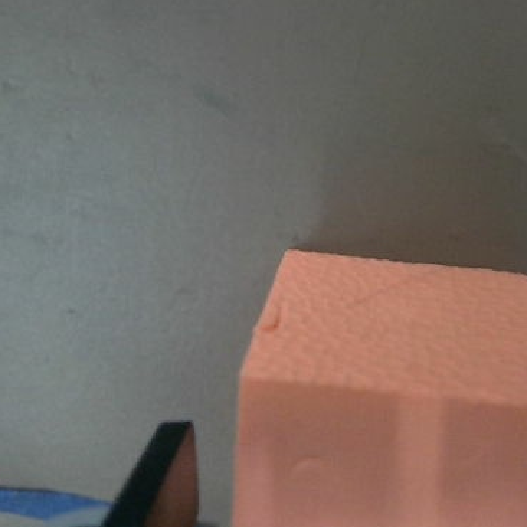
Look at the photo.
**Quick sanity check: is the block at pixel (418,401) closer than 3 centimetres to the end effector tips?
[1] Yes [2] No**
[2] No

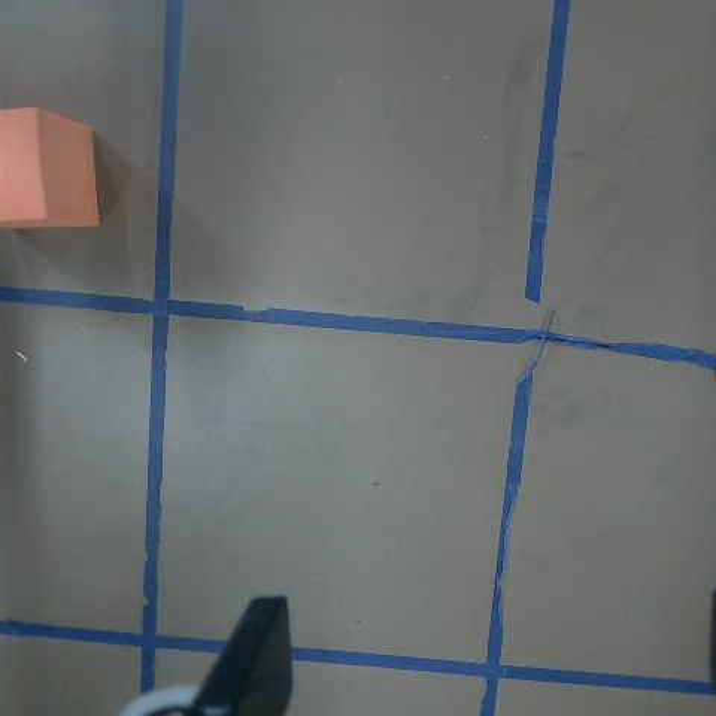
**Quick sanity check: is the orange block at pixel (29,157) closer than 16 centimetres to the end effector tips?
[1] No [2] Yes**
[1] No

